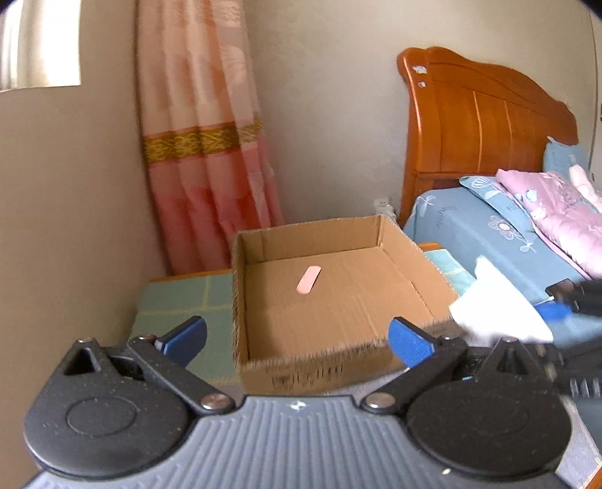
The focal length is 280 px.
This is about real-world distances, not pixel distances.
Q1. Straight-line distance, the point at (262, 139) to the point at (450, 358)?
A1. 78.6 cm.

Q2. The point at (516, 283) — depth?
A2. 59.1 cm.

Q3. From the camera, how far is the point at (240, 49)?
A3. 54.1 cm.

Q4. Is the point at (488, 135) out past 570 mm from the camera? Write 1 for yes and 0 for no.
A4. 1

